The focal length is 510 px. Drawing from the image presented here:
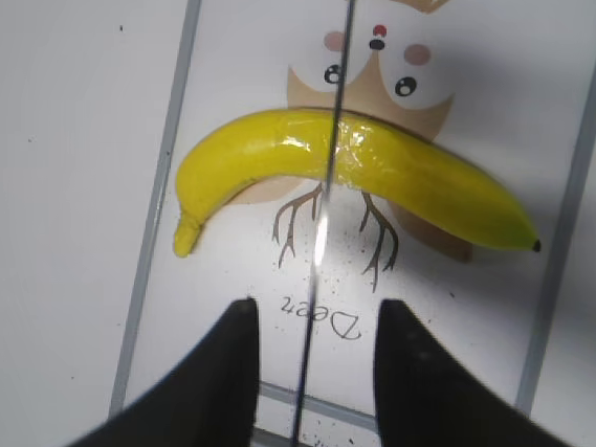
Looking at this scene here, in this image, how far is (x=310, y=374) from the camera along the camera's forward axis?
0.281 meters

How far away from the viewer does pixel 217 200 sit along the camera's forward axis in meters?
0.267

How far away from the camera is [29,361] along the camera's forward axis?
0.323 meters

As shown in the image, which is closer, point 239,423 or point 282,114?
point 239,423

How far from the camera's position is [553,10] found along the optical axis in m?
0.248

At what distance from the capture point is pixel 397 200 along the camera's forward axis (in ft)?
0.788

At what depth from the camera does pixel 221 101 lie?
285 mm

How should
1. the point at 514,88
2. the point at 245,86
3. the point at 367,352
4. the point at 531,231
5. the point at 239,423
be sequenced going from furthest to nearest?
the point at 245,86
the point at 514,88
the point at 531,231
the point at 367,352
the point at 239,423

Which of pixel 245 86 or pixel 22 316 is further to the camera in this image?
pixel 22 316

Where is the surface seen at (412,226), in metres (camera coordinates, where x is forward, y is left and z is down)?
(0.265, -0.059, 0.002)

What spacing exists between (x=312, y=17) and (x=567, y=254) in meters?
0.178

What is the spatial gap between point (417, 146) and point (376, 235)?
5.5 cm

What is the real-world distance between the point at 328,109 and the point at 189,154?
3.01 inches

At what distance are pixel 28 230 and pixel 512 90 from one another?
0.941 ft

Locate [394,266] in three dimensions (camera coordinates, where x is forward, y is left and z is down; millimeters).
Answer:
(268, -50, 22)

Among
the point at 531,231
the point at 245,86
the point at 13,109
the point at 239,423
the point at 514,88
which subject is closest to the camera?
the point at 239,423

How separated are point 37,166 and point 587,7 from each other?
31.4 cm

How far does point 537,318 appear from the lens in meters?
0.256

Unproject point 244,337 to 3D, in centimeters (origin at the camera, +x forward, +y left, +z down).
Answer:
(9.9, 1.0, 2.2)

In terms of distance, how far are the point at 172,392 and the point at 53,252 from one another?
0.269 m

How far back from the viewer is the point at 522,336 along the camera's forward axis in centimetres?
25.7

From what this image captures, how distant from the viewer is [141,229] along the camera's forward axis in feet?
0.991

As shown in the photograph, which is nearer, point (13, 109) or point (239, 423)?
point (239, 423)
